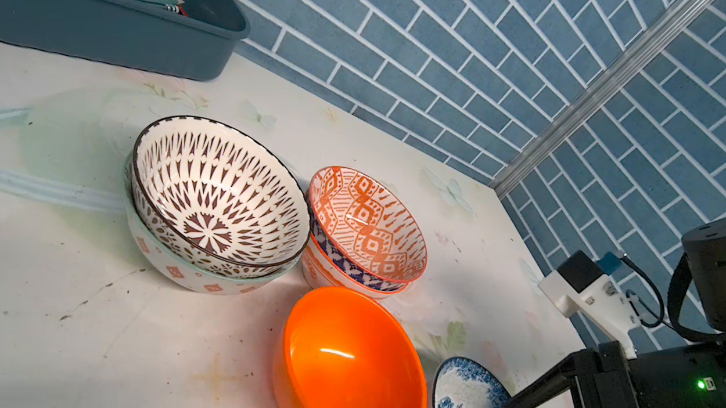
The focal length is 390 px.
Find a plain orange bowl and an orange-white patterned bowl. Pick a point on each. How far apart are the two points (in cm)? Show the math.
Plain orange bowl: pixel (347, 379), depth ≈ 29.2 cm
Orange-white patterned bowl: pixel (370, 227), depth ≈ 37.8 cm
Gap across the image ≈ 11.3 cm
Depth gap = 37.8 − 29.2 = 8.6 cm
Distance = √(gap across the image² + depth gap²) = √(11.3² + 8.6²) = 14.2 cm
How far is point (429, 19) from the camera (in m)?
0.588
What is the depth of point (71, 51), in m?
0.317
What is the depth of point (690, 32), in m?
0.688
